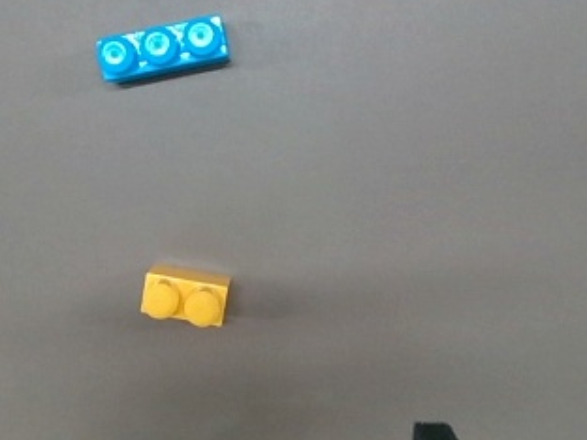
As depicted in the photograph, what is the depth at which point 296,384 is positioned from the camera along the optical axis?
23.73 inches

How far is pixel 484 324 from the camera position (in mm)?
601

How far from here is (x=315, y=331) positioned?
0.597 meters

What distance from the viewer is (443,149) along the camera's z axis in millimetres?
581

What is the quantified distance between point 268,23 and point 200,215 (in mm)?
161

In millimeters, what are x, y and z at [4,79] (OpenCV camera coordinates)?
(-230, -112, 560)

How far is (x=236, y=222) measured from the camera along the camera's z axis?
0.583 m

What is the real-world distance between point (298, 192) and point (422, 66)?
0.139 meters

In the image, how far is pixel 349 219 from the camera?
23.05 inches

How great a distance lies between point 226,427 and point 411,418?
0.490 feet

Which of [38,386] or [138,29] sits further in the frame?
[38,386]

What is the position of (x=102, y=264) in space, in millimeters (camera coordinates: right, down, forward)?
(-154, 35, 583)

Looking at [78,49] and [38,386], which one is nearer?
[78,49]

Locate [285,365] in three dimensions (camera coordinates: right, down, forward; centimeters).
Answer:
(-0.8, 11.6, 60.0)

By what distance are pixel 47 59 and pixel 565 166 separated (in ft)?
1.370

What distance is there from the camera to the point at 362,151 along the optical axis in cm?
57.8

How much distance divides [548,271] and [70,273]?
382 mm

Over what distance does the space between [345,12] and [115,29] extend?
181 millimetres

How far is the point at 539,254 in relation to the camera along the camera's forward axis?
59.5cm

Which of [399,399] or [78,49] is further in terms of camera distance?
[399,399]

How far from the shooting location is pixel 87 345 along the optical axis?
592 millimetres
